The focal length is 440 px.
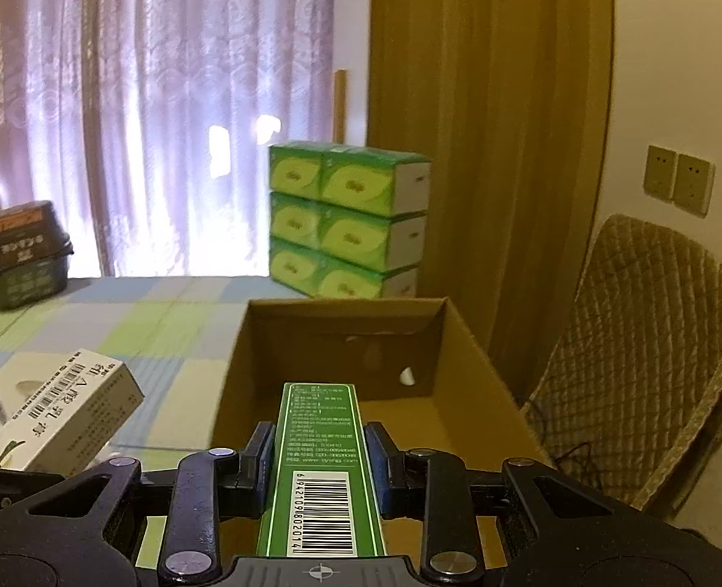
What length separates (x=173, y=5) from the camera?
4.220ft

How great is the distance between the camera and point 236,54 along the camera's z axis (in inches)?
55.31

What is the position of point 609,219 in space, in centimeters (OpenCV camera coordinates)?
(47.9, -14.8, 77.1)

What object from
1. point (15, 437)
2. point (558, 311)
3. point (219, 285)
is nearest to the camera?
point (15, 437)

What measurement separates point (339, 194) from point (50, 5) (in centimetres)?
153.7

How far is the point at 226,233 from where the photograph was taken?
5.527 ft

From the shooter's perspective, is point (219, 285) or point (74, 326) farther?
point (219, 285)

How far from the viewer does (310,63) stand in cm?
143.3

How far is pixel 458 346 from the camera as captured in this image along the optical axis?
444mm

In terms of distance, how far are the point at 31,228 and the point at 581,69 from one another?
3.560 ft

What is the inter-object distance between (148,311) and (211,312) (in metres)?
0.113

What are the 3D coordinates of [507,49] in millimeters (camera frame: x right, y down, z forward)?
(281, -455, 728)

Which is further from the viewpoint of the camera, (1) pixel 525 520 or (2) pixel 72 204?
(2) pixel 72 204

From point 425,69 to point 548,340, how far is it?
660 millimetres

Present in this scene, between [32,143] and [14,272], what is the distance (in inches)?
43.88

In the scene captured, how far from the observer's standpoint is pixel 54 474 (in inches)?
5.85

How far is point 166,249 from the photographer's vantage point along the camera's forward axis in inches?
65.91

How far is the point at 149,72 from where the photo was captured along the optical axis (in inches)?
54.08

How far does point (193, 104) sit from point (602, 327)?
146.7 cm

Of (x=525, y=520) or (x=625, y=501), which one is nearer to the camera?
(x=525, y=520)

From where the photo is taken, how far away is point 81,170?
142.1 centimetres

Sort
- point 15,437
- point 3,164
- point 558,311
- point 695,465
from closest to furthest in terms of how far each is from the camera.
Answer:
point 15,437 → point 695,465 → point 558,311 → point 3,164

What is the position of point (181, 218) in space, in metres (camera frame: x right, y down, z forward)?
(-0.689, -0.299, 1.646)
